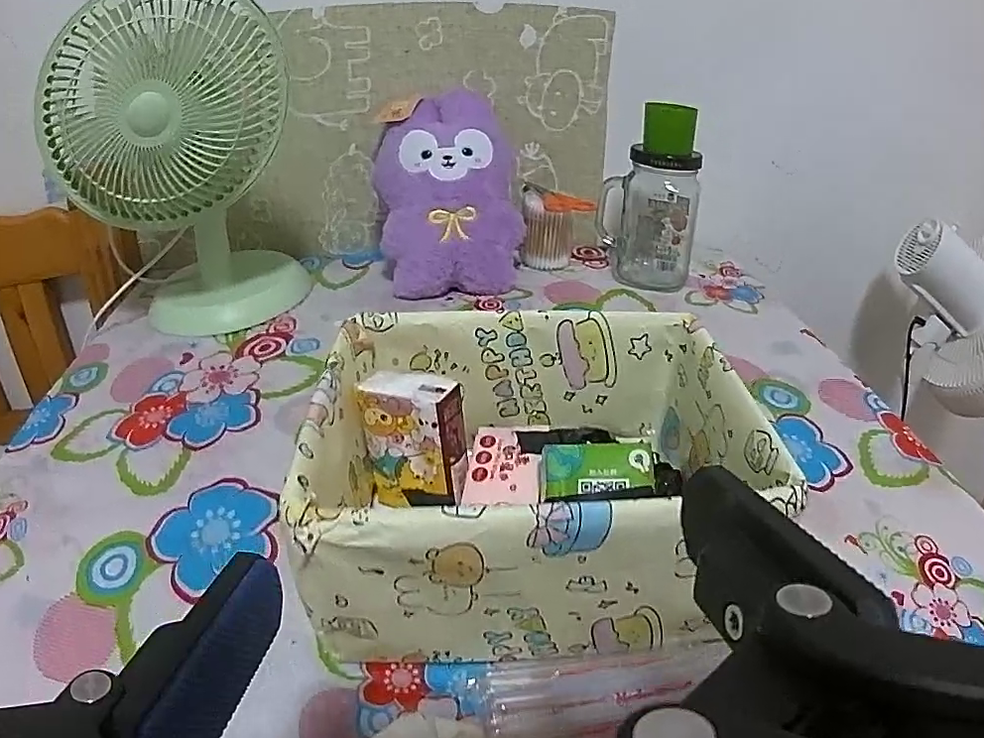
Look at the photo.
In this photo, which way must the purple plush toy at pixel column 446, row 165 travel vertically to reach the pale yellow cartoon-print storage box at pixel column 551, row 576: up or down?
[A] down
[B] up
A

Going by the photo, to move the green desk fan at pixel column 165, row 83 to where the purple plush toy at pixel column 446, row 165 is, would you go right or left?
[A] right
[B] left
A

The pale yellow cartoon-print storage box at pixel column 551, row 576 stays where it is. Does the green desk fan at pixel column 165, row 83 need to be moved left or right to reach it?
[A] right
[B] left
A

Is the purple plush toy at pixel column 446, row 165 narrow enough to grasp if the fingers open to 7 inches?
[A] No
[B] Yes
B

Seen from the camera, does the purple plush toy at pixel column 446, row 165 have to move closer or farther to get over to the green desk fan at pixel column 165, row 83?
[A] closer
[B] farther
A

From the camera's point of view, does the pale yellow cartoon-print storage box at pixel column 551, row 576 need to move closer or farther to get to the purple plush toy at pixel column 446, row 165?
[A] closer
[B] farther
B

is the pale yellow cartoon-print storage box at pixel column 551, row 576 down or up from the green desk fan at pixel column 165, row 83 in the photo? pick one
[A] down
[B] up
A

